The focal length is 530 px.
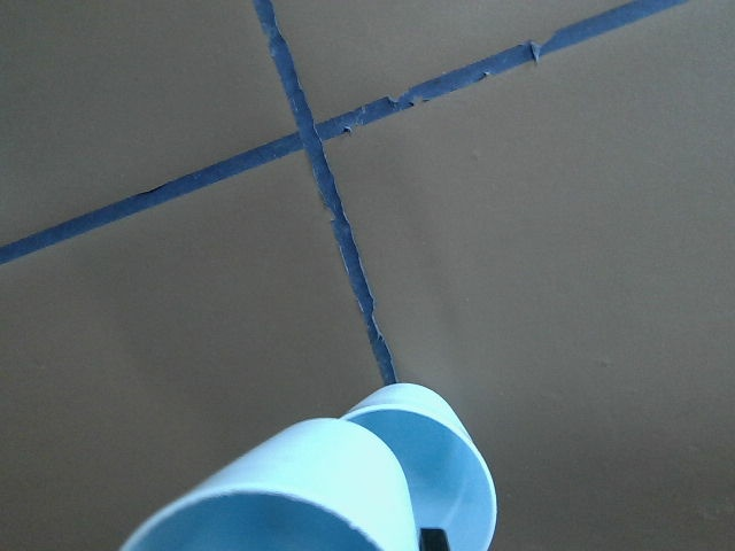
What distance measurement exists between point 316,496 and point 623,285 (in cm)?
21.5

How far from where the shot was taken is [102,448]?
31.0 cm

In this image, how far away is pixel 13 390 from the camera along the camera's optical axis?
1.037 ft

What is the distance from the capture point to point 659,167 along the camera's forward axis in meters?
0.268

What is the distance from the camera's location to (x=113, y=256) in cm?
30.5

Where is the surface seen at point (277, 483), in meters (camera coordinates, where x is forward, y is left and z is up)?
(0.118, 0.020, -0.047)

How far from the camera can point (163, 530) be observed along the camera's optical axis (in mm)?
149

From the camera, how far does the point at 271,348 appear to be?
11.63 inches

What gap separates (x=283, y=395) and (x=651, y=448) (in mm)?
196

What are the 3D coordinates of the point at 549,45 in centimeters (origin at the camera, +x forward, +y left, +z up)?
(27.3, -9.3, 11.8)

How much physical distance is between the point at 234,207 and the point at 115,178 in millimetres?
73

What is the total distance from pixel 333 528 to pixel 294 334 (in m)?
0.133

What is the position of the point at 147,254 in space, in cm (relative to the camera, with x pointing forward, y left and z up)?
(30.3, 12.6, 1.1)

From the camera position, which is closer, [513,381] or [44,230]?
[513,381]

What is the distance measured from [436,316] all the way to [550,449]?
3.60 inches

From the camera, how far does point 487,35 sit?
27.6cm

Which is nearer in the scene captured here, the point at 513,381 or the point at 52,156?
the point at 513,381

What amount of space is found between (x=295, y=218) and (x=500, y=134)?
11.7 centimetres

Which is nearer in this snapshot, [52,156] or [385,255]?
[385,255]

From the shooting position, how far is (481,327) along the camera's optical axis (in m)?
0.281

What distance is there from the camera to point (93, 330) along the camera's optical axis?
12.14 inches
